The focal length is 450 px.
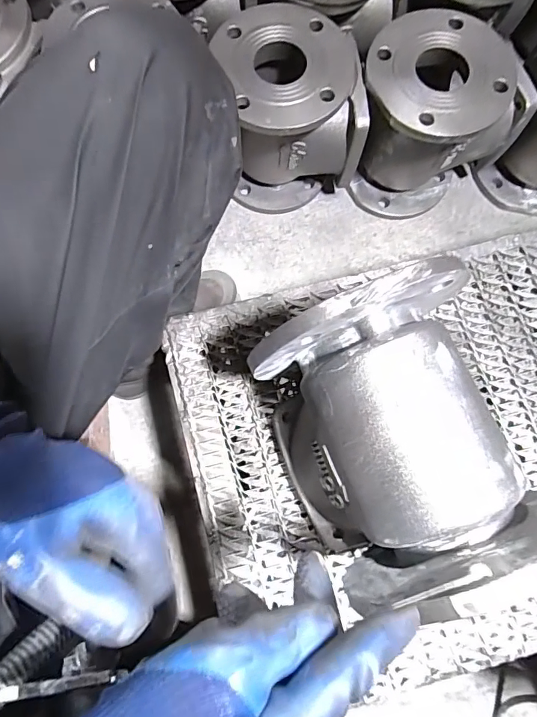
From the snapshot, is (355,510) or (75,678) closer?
(75,678)

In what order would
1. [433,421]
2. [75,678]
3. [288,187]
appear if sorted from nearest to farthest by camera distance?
[75,678] < [433,421] < [288,187]

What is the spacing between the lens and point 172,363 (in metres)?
0.456

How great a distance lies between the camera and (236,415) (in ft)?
1.483

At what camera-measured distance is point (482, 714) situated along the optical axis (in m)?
0.577

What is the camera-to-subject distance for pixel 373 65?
55.0 centimetres

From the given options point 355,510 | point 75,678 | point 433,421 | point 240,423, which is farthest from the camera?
point 240,423

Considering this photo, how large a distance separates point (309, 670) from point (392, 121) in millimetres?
557

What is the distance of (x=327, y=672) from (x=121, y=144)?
30.0cm

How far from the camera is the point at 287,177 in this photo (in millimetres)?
680

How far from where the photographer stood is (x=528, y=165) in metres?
0.665

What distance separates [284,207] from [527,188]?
37.6cm

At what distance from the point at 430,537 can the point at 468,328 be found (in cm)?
26.5

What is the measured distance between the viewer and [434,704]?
578 mm

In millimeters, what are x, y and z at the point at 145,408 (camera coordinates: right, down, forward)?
(-181, 73, 646)

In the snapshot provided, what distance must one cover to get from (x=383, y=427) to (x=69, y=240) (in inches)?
9.11

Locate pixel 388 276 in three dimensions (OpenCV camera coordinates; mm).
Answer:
(75, -52, 285)

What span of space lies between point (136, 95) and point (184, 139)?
0.037 meters

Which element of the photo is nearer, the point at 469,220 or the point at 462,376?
the point at 462,376

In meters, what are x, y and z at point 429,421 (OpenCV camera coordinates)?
(0.103, 0.040, 0.291)

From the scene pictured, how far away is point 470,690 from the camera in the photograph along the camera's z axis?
0.582m

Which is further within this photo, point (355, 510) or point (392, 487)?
point (355, 510)

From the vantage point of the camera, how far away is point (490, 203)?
728 mm
